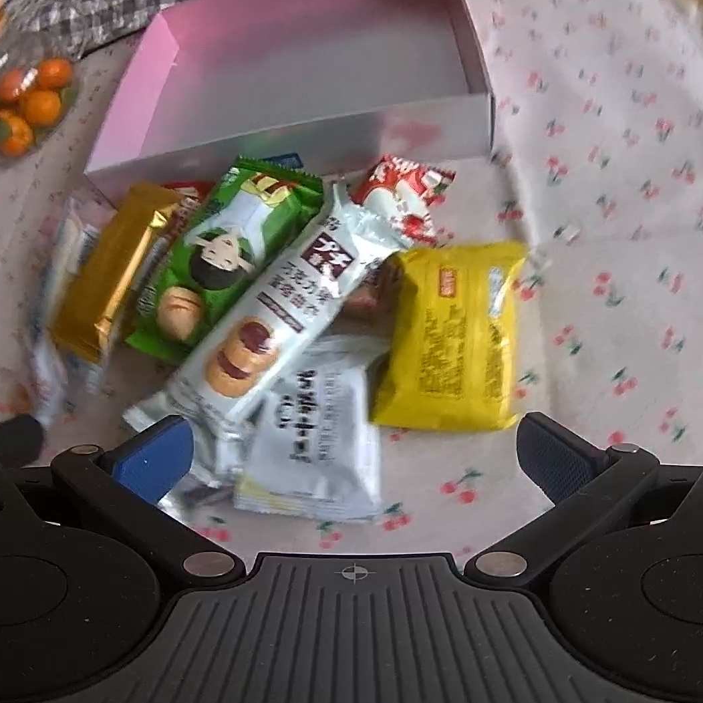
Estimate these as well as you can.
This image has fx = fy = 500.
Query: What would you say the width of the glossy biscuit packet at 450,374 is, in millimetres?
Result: 52 millimetres
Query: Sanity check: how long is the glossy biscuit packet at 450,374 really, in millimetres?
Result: 82 millimetres
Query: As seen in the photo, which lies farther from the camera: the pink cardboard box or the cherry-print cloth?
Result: the pink cardboard box
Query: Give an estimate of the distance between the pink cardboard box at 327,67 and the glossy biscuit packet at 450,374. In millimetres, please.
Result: 248 millimetres
